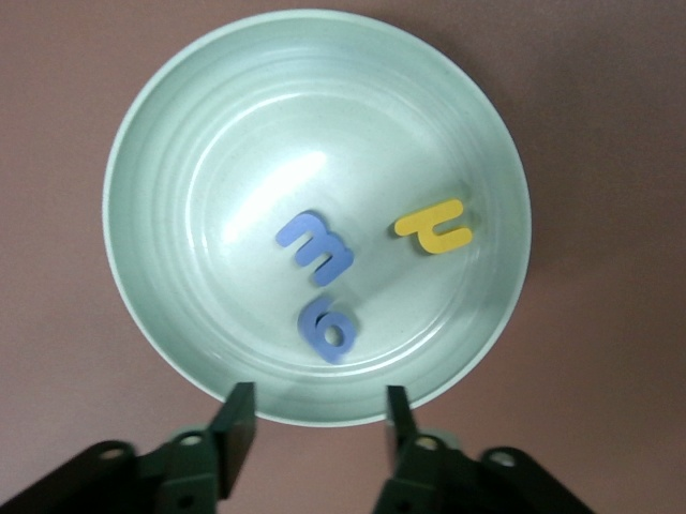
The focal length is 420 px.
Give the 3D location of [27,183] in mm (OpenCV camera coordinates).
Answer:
(-172, -42, 221)

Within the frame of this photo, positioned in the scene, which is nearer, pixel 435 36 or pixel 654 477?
pixel 435 36

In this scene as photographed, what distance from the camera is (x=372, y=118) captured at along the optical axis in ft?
0.631

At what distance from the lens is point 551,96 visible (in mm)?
189

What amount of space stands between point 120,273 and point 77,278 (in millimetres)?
55

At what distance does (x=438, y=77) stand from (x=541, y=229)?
94mm

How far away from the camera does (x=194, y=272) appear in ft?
0.734

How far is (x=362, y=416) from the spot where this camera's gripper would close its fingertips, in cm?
6.6

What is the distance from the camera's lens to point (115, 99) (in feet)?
0.670

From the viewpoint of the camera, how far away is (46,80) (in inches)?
8.02

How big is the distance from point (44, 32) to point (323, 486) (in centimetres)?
30.0

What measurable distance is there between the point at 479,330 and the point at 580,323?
63 millimetres

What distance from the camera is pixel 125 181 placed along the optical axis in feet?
0.640

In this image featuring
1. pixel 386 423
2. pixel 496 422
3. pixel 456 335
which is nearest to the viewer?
pixel 386 423

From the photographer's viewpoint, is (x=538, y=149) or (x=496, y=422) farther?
(x=496, y=422)

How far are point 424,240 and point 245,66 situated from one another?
0.113 m

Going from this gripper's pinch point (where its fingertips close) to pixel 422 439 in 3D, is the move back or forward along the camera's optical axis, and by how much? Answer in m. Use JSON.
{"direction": "back", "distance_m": 0.046}

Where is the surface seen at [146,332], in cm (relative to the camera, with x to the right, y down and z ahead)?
(-10.3, 3.6, 21.2)

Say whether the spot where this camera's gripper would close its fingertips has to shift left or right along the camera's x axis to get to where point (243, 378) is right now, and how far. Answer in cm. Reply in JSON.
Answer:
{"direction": "left", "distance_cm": 4.7}

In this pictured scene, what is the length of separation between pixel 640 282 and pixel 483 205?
98mm

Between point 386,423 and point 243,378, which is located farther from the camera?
point 243,378

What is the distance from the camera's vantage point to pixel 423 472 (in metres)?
0.104

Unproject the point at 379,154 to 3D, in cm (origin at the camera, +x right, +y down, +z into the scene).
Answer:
(1.6, -5.1, 19.9)

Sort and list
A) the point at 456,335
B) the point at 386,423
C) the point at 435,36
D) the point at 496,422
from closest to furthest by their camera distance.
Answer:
1. the point at 386,423
2. the point at 435,36
3. the point at 456,335
4. the point at 496,422

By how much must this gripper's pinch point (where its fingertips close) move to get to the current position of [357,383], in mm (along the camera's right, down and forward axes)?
(17, 7, 70)

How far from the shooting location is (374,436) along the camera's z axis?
0.848 feet

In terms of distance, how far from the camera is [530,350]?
0.231 meters
